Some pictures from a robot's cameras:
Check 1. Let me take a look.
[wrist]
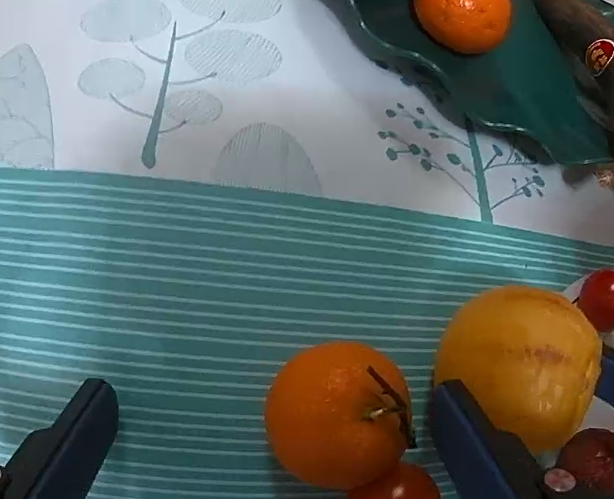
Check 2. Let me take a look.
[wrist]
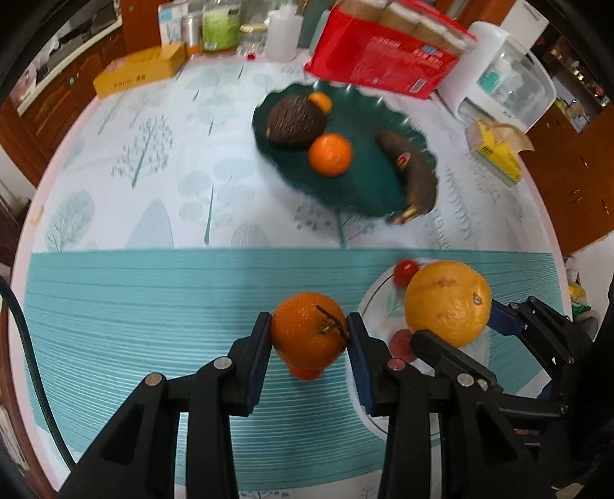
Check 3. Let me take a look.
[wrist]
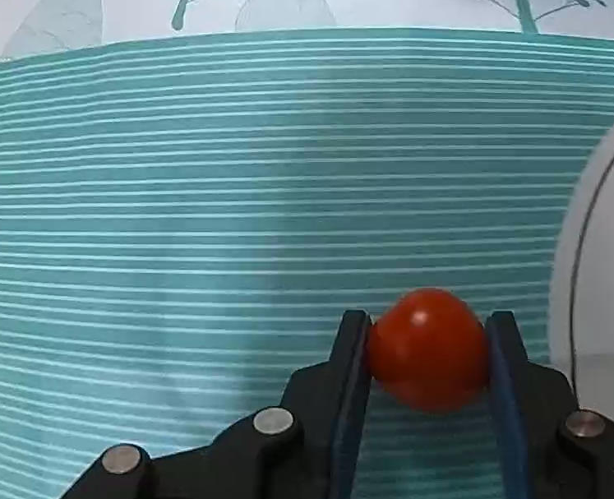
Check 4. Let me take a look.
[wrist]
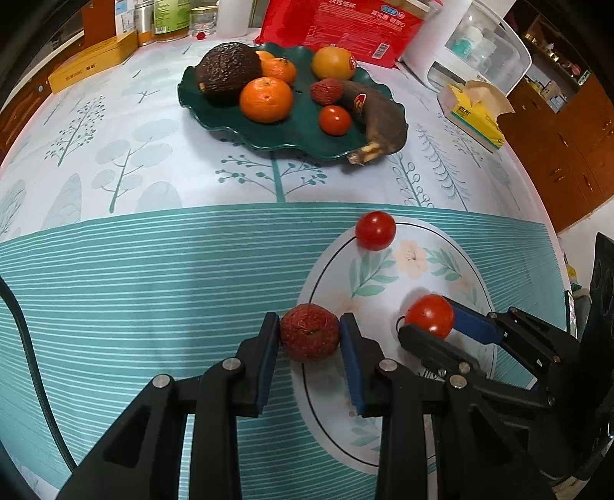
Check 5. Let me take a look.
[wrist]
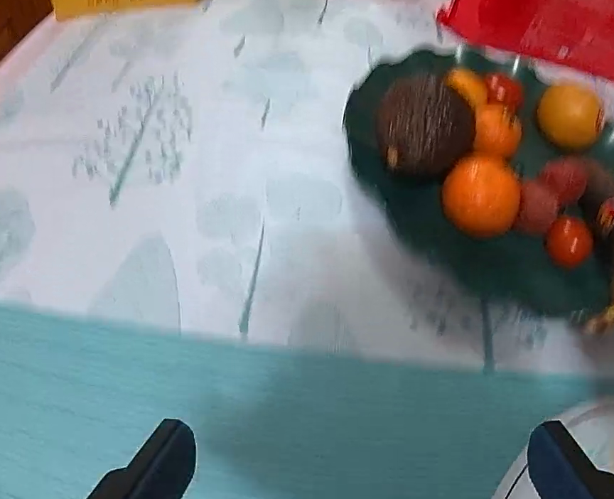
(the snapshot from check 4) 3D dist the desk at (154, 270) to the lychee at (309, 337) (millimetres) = 100
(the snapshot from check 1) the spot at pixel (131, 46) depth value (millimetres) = 151
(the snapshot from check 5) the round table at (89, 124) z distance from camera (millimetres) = 295
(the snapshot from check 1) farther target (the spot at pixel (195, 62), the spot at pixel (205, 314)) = spot at pixel (195, 62)
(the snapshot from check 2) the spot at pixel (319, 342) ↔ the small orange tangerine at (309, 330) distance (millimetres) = 7
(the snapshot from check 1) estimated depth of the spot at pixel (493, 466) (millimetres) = 78
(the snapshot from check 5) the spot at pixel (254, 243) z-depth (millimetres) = 242
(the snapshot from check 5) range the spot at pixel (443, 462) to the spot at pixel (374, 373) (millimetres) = 56
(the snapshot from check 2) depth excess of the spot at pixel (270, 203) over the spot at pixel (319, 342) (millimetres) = 124
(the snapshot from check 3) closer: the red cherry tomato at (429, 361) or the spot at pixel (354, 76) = red cherry tomato at (429, 361)
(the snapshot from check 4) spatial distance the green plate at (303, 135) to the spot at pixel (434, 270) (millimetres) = 158
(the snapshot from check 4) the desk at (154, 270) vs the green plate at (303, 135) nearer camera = desk
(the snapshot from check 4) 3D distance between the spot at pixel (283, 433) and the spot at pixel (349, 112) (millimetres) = 279
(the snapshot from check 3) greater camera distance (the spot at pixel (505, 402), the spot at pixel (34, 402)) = spot at pixel (34, 402)
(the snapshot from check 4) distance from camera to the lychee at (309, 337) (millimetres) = 107
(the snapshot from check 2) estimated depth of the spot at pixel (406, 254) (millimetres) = 237
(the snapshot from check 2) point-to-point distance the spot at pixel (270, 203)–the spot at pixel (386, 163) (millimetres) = 161
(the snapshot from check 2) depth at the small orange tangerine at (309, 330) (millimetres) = 103
